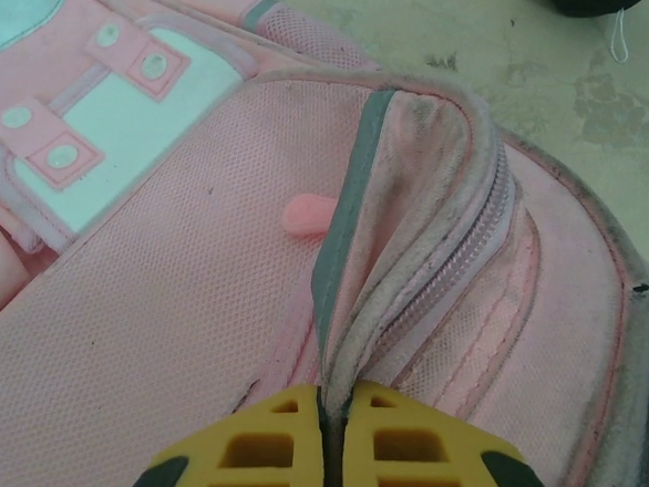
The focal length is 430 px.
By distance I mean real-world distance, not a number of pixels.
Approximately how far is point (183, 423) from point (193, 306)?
3.7 cm

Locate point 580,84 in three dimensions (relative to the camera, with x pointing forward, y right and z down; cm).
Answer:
(38.4, 23.1, -14.3)

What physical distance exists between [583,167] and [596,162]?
0.02m

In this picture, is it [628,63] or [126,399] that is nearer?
[126,399]

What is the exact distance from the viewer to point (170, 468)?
0.199ft

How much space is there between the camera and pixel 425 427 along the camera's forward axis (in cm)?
7.1

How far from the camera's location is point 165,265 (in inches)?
6.06

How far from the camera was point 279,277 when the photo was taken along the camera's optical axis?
14.9 centimetres

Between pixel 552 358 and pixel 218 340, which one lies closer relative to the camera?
pixel 552 358

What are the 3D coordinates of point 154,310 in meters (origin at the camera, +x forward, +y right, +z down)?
(0.148, -0.058, 0.023)

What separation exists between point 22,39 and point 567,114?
39.1 centimetres

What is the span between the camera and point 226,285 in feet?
0.49

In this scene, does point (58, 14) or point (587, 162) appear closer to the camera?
point (58, 14)

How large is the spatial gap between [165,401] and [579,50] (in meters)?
0.46

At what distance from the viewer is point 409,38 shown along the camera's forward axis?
0.37 metres

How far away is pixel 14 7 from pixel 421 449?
0.28m

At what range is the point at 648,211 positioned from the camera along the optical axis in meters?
0.34

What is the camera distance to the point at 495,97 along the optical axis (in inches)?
14.15

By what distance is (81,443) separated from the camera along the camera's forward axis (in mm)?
133

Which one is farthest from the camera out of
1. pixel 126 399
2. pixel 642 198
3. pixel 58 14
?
pixel 642 198

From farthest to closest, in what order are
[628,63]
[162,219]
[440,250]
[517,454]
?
[628,63]
[162,219]
[440,250]
[517,454]

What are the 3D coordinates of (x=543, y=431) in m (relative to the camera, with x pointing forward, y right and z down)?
(0.093, 0.048, 0.041)

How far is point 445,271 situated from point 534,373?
33 mm
